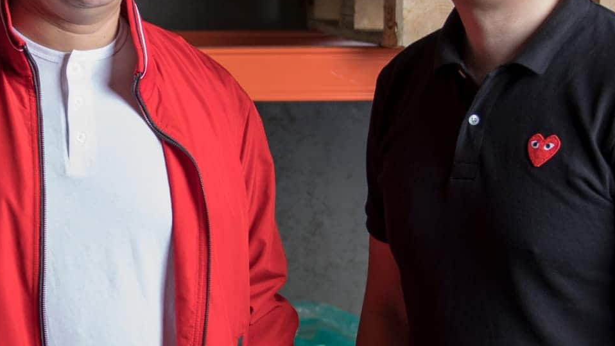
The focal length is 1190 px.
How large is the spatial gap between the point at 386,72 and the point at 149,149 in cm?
45

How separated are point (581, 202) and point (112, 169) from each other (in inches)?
29.7

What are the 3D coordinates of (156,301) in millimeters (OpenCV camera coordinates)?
(-243, 207, 1949)

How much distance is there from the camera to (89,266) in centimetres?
191

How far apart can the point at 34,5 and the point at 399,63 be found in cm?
64

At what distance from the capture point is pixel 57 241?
1906 millimetres

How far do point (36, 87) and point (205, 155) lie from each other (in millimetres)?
302

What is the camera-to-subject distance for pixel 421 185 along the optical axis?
186cm

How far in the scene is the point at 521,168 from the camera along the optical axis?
5.70 ft

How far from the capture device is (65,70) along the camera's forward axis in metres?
1.99

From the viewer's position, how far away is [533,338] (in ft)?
5.75

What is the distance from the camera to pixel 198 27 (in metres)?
4.22

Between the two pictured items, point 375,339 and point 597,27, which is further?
point 375,339

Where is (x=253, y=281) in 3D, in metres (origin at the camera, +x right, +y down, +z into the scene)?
(-0.10, 0.20, 2.26)

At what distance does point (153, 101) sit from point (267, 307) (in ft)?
1.60

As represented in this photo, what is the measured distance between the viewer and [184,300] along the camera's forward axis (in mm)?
1944

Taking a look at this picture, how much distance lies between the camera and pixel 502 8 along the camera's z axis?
1.80m

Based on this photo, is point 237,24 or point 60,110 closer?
point 60,110

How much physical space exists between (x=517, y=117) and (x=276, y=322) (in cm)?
72

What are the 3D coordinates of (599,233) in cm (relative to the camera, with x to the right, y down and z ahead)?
(42, 9, 170)

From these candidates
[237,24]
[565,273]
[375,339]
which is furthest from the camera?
[237,24]

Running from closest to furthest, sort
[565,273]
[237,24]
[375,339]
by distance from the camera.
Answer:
[565,273] < [375,339] < [237,24]
